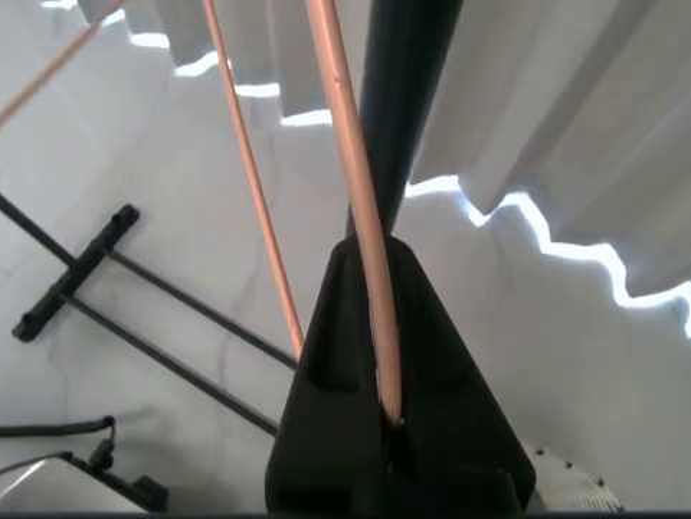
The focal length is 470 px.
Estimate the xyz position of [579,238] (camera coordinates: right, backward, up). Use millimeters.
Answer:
(576, -1165, 52)

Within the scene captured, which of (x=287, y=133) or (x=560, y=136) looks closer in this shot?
(x=560, y=136)

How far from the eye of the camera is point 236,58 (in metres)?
1.247

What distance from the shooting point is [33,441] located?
3.219ft

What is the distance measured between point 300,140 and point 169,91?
0.426m

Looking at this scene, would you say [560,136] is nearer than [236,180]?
Yes

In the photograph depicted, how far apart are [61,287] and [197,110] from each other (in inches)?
23.82

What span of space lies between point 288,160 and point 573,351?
2.831 feet

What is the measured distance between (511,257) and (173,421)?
90.1 centimetres

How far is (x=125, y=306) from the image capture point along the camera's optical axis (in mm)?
1107

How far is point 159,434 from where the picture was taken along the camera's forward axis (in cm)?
100.2

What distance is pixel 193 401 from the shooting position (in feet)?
3.384

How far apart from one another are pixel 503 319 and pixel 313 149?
0.663 m

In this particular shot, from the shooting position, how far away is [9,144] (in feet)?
4.122

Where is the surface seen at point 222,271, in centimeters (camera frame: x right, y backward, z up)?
(-30.8, -115.6, -3.0)

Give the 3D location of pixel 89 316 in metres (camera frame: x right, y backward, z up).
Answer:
(-0.612, -1.088, -0.136)

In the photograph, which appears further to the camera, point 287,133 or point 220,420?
point 287,133

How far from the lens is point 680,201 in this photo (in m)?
0.923

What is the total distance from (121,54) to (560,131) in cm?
125.3

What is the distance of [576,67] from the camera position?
0.775m

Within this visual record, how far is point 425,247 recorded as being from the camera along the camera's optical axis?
119.9 cm
